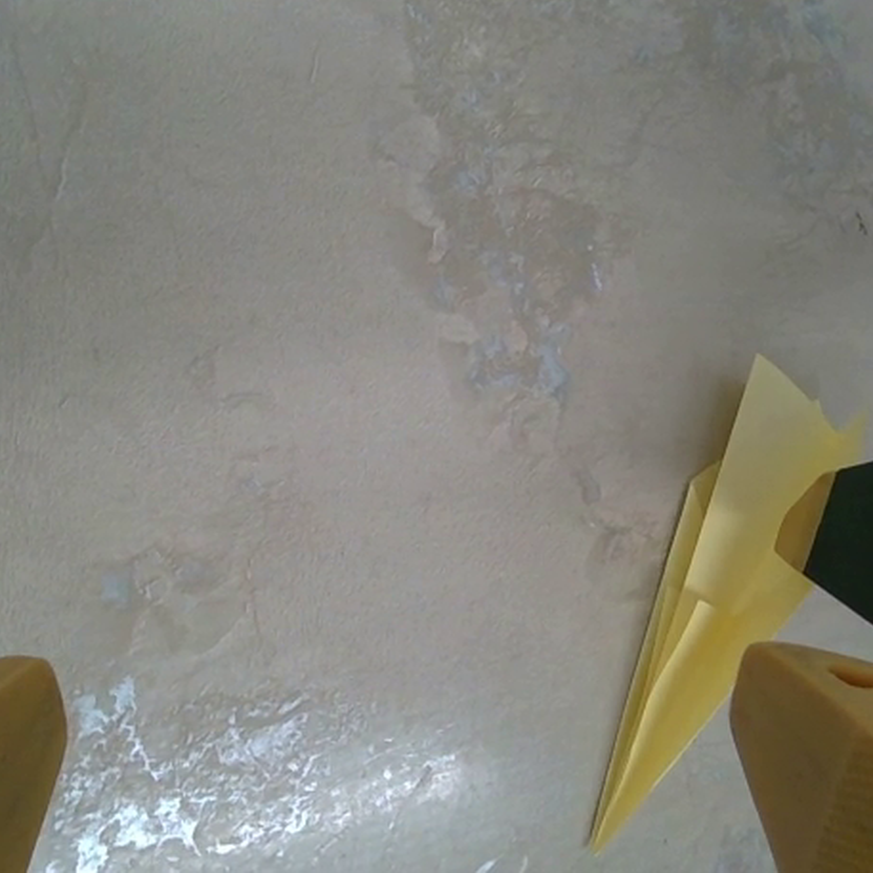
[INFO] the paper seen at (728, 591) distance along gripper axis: 6.5 inches
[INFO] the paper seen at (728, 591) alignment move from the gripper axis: right 5.3 inches; down 4.8 inches
